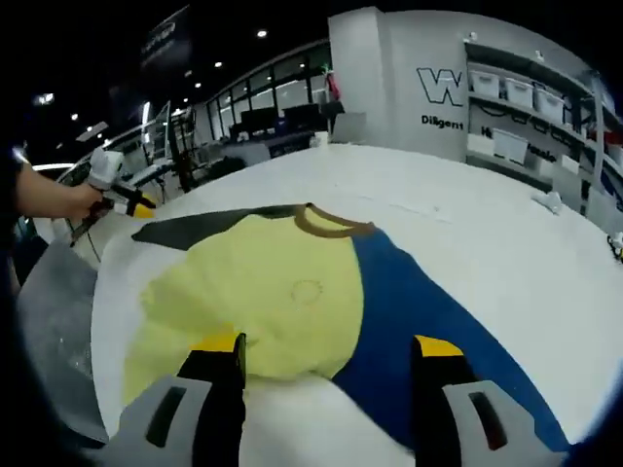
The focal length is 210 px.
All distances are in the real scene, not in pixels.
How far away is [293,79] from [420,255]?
4.430 m

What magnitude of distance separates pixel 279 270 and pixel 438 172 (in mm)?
575

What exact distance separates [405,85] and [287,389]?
2808 mm

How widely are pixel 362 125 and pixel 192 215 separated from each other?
2.141m

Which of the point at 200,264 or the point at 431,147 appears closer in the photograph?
the point at 200,264

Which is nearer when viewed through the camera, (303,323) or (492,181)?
(303,323)

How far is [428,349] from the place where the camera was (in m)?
0.084

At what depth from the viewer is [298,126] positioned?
2583 millimetres

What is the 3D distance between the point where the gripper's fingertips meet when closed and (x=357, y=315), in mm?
57

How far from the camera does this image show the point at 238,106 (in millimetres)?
4354

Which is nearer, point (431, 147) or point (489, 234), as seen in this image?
point (489, 234)

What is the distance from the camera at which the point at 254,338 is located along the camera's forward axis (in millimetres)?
164

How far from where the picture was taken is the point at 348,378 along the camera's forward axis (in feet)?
0.430

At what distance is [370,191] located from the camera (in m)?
0.427

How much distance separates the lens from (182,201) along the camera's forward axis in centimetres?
52.8

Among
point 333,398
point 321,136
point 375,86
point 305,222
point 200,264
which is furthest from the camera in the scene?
point 375,86

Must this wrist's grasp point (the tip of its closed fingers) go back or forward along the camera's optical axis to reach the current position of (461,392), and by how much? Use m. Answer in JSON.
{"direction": "back", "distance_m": 0.080}

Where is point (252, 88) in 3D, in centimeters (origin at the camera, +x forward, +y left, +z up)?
(378.2, 173.9, 383.8)

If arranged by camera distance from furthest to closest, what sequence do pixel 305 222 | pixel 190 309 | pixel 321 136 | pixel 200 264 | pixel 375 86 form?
1. pixel 375 86
2. pixel 321 136
3. pixel 305 222
4. pixel 200 264
5. pixel 190 309

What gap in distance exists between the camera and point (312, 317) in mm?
182

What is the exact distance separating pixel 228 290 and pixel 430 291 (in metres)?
0.221

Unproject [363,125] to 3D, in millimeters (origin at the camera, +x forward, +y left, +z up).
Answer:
(1983, -446, 1302)

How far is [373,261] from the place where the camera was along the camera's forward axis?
23.4cm

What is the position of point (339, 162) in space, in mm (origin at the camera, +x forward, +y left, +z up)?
(659, -54, 273)

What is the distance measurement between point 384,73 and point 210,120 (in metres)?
5.617

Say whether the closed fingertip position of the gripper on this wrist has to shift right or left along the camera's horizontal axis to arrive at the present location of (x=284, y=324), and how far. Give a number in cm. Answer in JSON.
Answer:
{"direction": "left", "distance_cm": 4.7}

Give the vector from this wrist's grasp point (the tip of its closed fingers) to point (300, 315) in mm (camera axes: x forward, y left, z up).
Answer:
(57, 33, -13)
